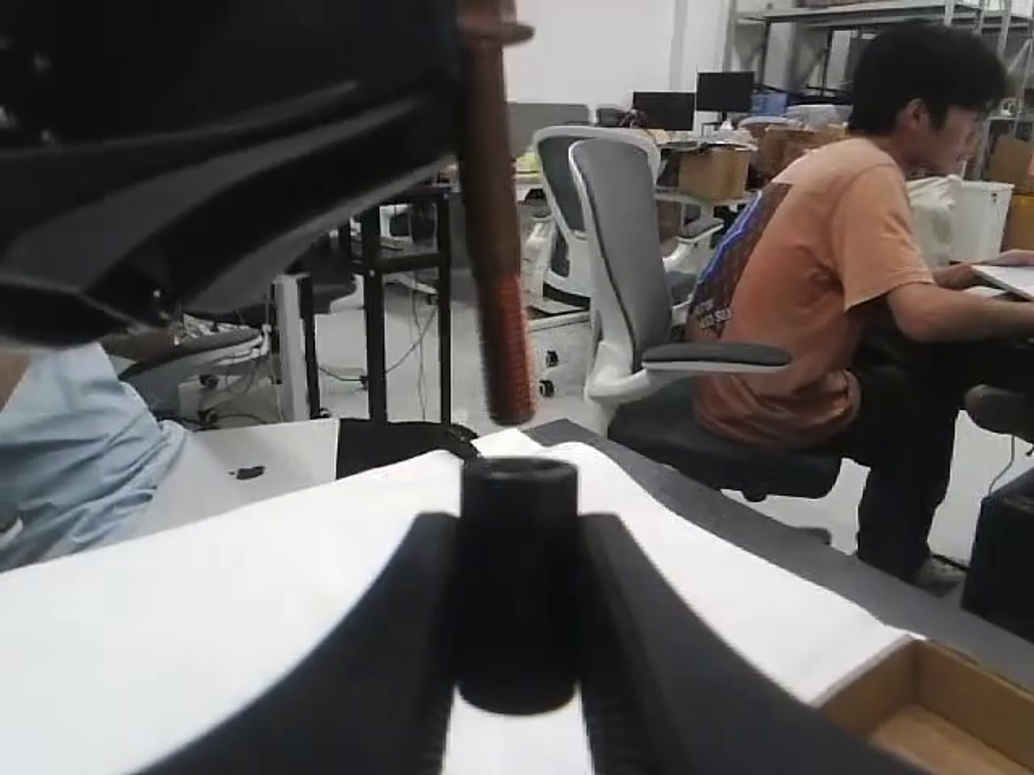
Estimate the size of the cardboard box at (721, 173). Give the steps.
Physical size ≈ 28.8 cm
Edges: (677, 173), (747, 173)
Apparent size = 747 − 677 = 70 px
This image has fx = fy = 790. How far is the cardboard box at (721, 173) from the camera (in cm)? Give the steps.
Distance = focal length × physical size ÷ apparent size = 790 × 28.8 ÷ 70 = 325.0 cm
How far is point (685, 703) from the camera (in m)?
0.07
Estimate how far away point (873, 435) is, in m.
1.52
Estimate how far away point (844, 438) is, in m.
1.54
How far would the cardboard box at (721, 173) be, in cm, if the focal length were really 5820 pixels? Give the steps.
Distance = focal length × physical size ÷ apparent size = 5820 × 28.8 ÷ 70 = 2394.5 cm
